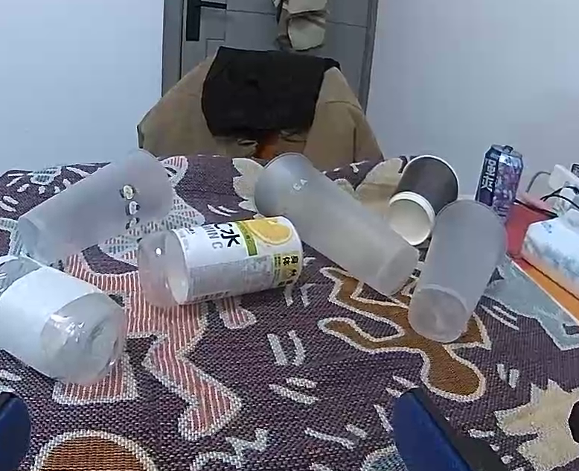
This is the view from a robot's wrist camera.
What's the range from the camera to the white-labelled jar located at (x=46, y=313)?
~247mm
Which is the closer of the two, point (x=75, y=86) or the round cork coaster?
Round cork coaster not visible
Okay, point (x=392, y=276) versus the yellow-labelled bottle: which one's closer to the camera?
The yellow-labelled bottle
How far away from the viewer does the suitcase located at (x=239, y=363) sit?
No suitcase in view
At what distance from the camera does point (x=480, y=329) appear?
~403mm
